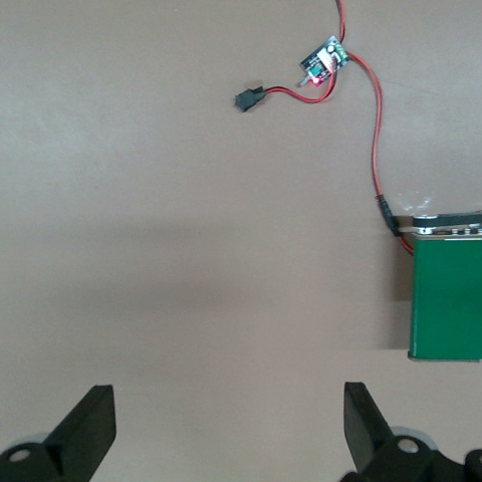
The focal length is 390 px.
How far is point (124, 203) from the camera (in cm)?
54.1
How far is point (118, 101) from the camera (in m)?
0.51
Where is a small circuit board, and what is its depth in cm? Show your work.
Pixel: (329, 54)
Edges: (299, 82), (342, 47)
Apparent span = √((342 - 299)² + (82 - 47)²) = 55 px
Physical span ≈ 6.4 cm
Distance from the camera = focal length × physical span / apparent span = 390 × 6.4 / 55 = 45.4 cm
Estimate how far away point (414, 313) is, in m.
0.47
